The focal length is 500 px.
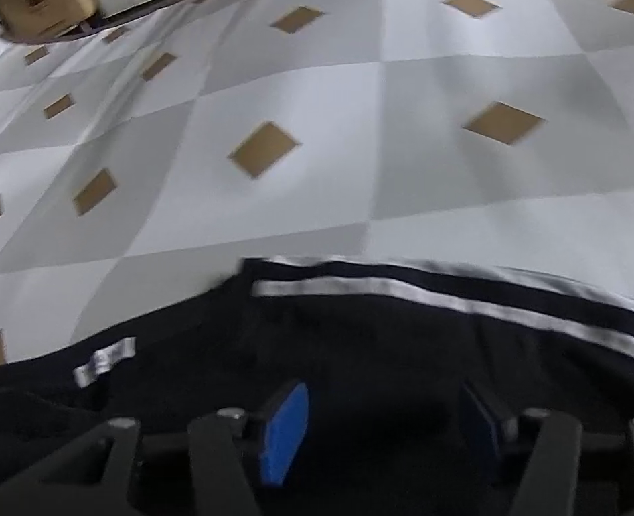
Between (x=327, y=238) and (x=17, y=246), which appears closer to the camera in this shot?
(x=327, y=238)

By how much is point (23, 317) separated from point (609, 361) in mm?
344

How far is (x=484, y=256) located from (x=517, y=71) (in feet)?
0.69

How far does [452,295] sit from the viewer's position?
0.648 ft

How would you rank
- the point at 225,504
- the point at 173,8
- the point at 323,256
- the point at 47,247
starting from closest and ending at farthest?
the point at 225,504, the point at 323,256, the point at 47,247, the point at 173,8

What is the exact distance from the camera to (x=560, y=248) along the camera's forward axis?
20.9 cm

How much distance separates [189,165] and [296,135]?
90 mm

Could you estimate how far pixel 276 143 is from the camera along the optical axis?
1.178ft

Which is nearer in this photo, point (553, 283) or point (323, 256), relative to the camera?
point (553, 283)

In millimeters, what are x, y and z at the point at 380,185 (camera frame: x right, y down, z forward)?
(38, -44, 302)

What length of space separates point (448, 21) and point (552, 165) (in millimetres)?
216

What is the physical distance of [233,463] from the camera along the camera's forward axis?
0.08 meters

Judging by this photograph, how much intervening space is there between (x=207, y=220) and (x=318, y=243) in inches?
3.85

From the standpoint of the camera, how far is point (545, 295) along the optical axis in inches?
6.75

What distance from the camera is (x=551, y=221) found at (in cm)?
22.5

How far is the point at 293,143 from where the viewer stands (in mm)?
353

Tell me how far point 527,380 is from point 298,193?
203 mm

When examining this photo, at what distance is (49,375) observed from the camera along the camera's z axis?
23.1 centimetres

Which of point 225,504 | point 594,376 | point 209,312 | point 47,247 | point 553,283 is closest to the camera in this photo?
point 225,504

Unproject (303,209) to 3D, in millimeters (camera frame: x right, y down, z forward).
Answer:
(-8, -30, 307)

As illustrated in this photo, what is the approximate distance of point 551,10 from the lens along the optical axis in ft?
1.32

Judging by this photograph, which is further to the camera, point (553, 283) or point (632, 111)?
point (632, 111)

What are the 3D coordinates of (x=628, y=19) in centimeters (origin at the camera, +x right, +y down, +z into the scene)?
(28.3, -22.9, 36.1)
